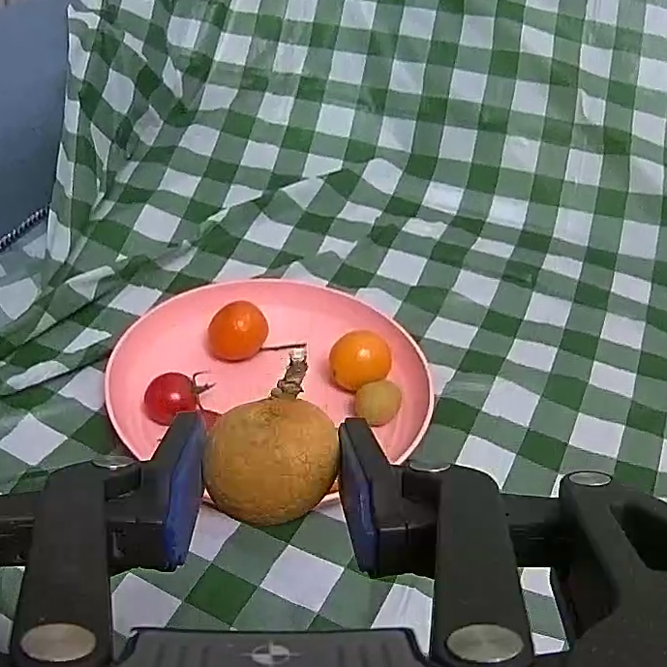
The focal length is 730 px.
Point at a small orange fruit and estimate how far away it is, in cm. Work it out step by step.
Pixel: (240, 329)
Edges: (208, 331), (268, 331)
Span in the image = 268 - 208 = 60 px
Actual span: about 4.0 cm
Distance from the camera = focal length * actual span / span in the image = 730 * 4.0 / 60 = 48.7 cm
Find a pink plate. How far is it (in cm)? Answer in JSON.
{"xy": [310, 316], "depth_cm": 51.1}
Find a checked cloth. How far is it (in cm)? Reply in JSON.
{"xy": [562, 67], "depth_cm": 63.9}
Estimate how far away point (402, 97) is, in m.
0.70
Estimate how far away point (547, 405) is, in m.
0.45
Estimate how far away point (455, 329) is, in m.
0.52
